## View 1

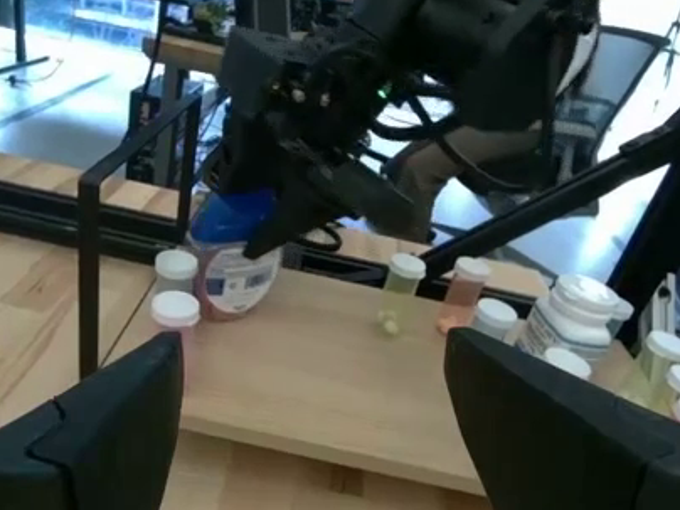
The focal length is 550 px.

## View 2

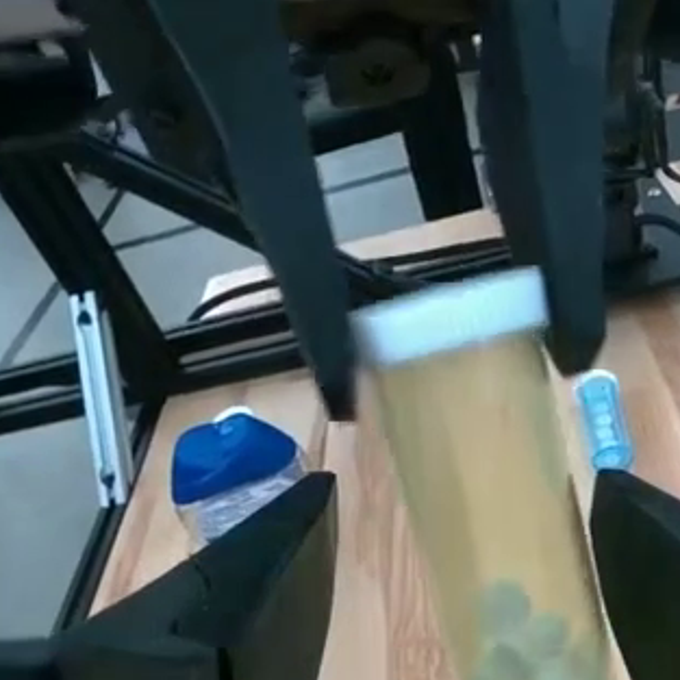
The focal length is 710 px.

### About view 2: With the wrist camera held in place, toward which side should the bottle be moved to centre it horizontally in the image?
Right

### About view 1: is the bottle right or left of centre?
Right

